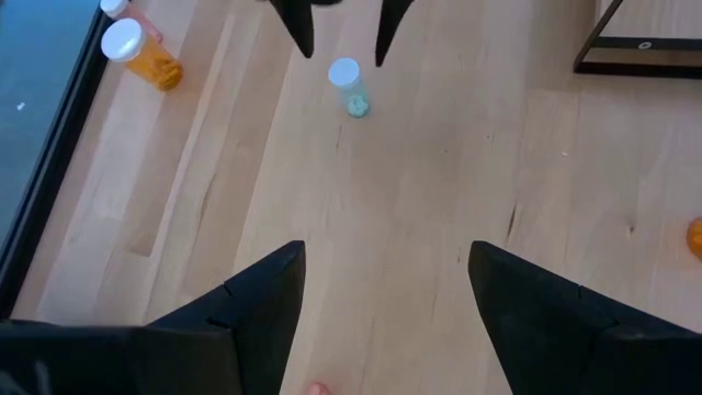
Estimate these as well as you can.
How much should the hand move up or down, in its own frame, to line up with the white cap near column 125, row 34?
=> up: 92 mm
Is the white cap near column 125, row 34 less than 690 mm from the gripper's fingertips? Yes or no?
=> yes
